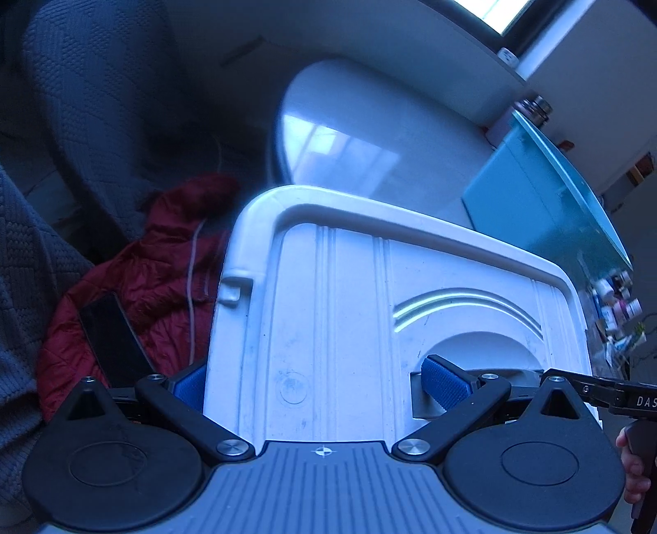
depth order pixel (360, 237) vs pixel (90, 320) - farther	pixel (90, 320)
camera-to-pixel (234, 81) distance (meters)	0.66
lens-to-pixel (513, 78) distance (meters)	0.63
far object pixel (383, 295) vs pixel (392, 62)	pixel (392, 62)
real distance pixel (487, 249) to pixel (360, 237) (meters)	0.09
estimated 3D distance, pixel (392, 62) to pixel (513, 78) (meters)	0.38
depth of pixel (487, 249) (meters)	0.18
